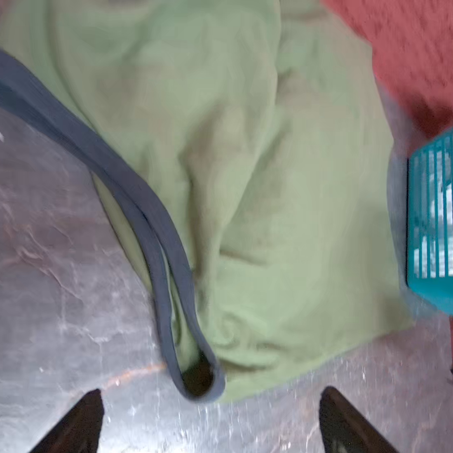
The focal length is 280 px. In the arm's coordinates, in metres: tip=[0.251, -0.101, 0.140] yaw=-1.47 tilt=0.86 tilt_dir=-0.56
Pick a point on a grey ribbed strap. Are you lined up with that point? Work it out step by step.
Grey ribbed strap: at (6, 81)
Where the gripper would land if lowered vertically: (100, 349)
Offset right in the image ≈ -0.071 m
Offset up in the image ≈ 0.154 m
Image right, in the arm's axes = (cos(yaw), sin(yaw)) = (cos(-1.47), sin(-1.47)) = (0.101, -0.995)
Image up, in the arm's axes = (-sin(yaw), cos(yaw)) = (0.995, 0.101)
Move = offset right × image right + offset up × image up = -0.071 × (0.101, -0.995) + 0.154 × (0.995, 0.101) = (0.146, 0.086) m
Goal = tip + move = (0.251, -0.101) + (0.146, 0.086) = (0.397, -0.015) m
Distance to move = √(0.146² + 0.086²) = 0.169 m
Lined up (within 0.02 m)? 0.169 ≥ 0.02, so no
